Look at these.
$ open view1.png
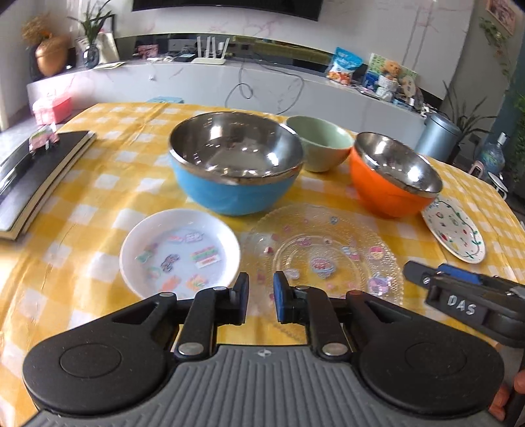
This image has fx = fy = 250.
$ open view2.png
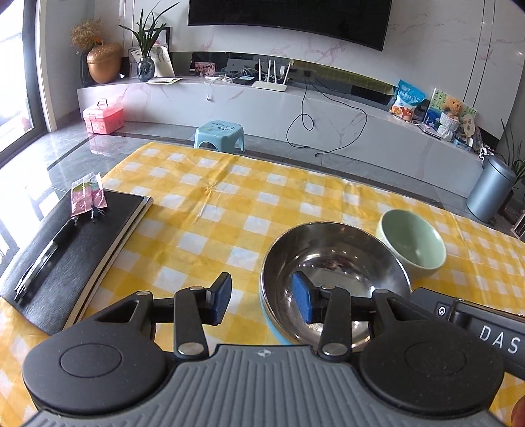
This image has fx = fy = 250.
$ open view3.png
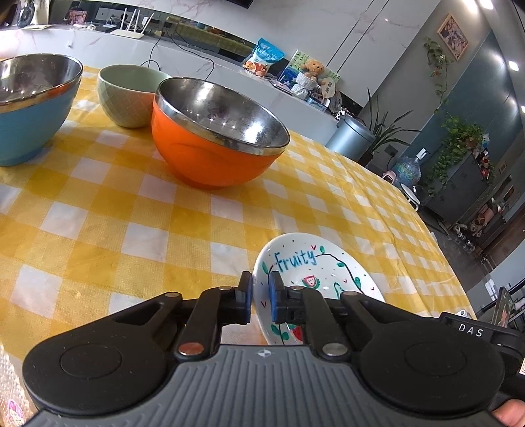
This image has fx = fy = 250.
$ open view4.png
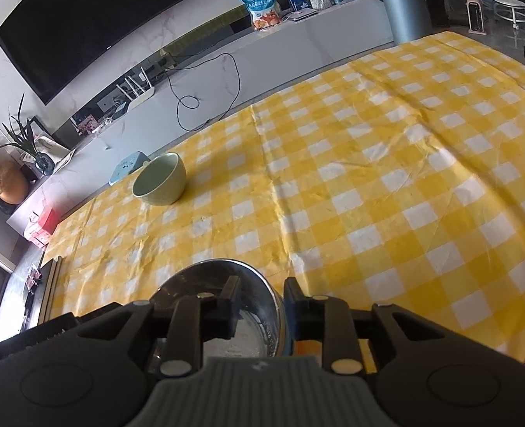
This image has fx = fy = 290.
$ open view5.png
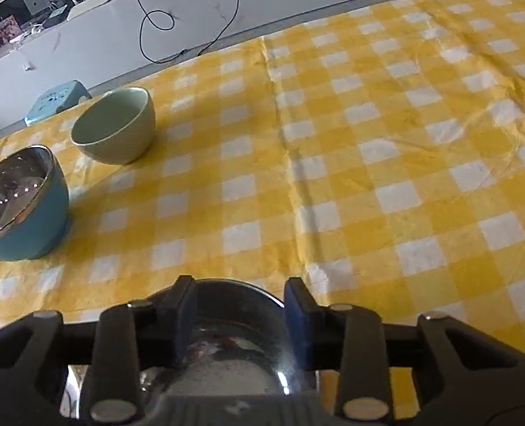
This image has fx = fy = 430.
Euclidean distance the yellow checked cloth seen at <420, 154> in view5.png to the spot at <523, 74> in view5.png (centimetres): 16.0
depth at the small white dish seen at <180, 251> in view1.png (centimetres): 19.4
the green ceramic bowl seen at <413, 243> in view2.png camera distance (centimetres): 27.2
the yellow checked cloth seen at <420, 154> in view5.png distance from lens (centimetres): 32.8
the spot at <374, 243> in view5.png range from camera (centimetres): 28.8
